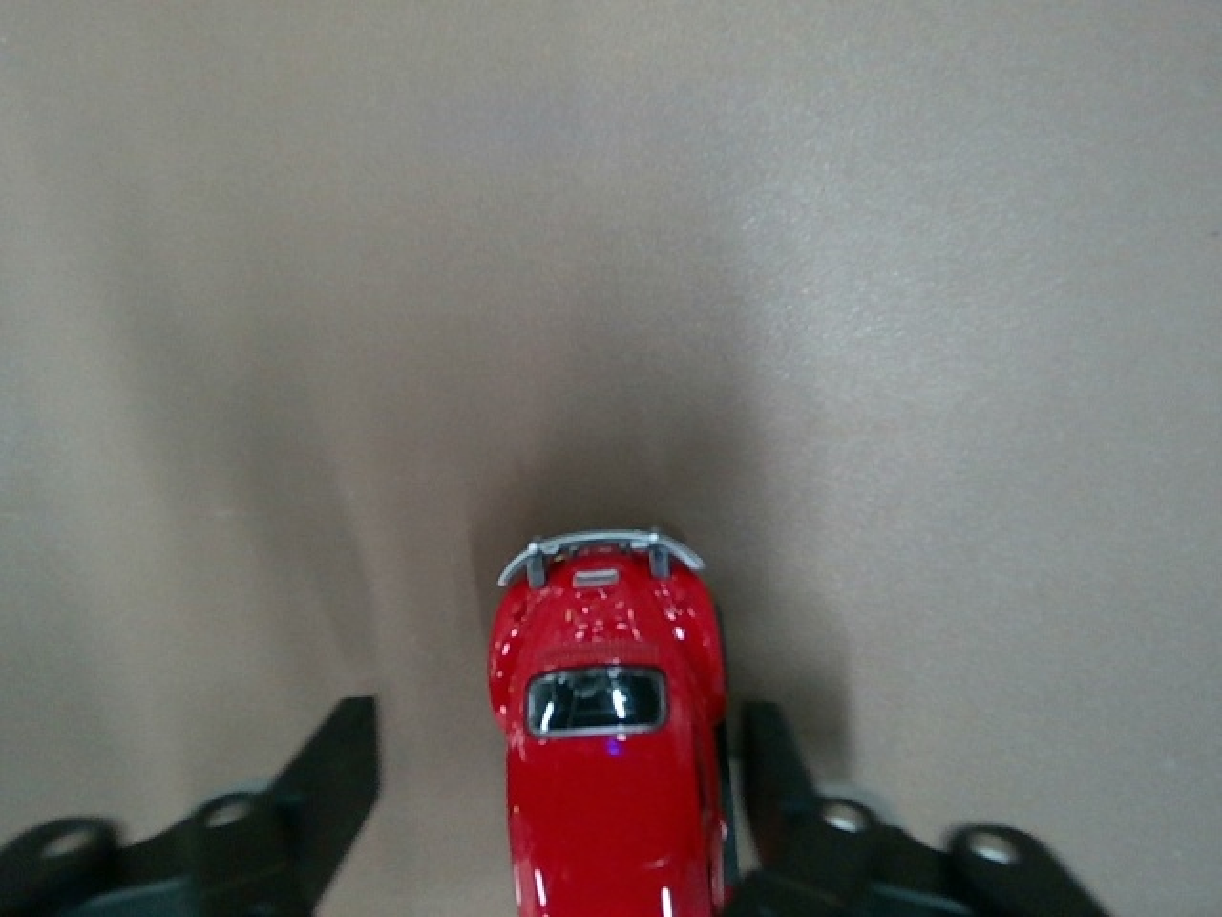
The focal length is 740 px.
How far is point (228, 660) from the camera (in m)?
0.165
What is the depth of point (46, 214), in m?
0.154
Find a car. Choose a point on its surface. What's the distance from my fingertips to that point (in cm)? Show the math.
Where the fingertips would meet: at (567, 730), depth ≈ 16.4 cm
Car: at (604, 648), depth ≈ 12.7 cm
Ahead = object depth - fingertip depth = 12.7 - 16.4 = -3.7 cm
Right of the fingertips ≈ 0.9 cm
Down from the fingertips ≈ -2.8 cm
Distance = sqrt(ahead^2 + right^2 + down^2) = sqrt((-3.7)^2 + 0.9^2 + (-2.8)^2) = 4.7 cm
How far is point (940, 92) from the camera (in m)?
0.136
